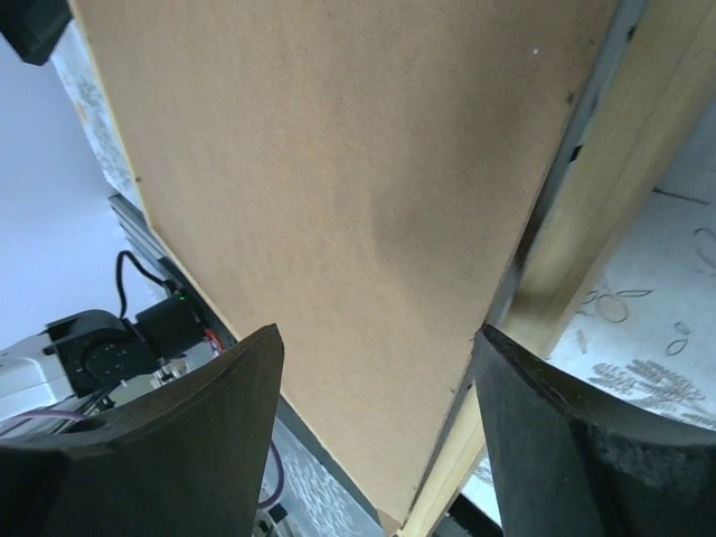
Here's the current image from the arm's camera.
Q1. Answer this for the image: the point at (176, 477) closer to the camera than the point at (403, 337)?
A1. Yes

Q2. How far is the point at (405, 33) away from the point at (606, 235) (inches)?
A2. The real-world distance between the point at (405, 33) and the point at (606, 235) is approximately 3.0 inches.

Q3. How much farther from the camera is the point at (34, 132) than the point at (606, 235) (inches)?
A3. The depth gap between the point at (606, 235) and the farther point at (34, 132) is 21.4 inches.

